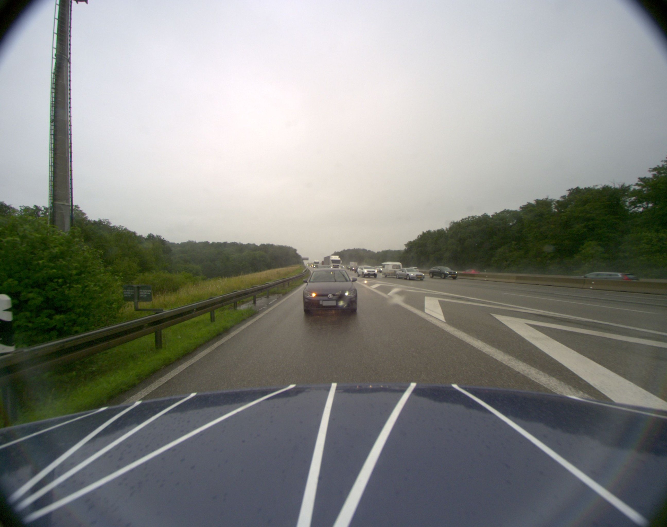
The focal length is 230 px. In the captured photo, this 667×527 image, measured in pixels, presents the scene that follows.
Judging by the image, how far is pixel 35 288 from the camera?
2.97 meters

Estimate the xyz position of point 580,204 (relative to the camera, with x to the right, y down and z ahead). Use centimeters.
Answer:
(5906, -1472, 5631)

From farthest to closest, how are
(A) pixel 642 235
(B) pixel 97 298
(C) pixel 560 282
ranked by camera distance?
1. (A) pixel 642 235
2. (C) pixel 560 282
3. (B) pixel 97 298

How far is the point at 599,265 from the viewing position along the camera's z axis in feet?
172

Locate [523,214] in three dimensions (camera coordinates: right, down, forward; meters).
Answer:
(62.42, -16.99, 77.54)

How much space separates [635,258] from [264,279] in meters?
67.8

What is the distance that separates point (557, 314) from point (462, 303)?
2903 mm

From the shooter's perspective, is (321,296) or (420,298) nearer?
(321,296)

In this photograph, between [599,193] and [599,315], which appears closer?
[599,315]

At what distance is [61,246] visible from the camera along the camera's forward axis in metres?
3.44

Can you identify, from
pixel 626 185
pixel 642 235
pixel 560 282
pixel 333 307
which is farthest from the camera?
pixel 626 185

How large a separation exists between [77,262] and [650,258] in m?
71.7

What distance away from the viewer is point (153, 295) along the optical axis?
19.1 metres

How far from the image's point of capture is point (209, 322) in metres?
6.36

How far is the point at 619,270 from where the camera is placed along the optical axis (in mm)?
52060

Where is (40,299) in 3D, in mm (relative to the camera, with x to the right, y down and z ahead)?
(-4224, 484, 3358)

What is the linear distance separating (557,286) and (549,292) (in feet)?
25.4

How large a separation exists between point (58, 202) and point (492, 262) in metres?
96.0

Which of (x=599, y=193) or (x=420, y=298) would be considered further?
(x=599, y=193)

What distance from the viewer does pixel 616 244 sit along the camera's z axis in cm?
5476

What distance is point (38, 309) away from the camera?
316 centimetres

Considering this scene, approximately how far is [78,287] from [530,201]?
321 feet

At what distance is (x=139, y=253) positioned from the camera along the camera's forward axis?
161ft
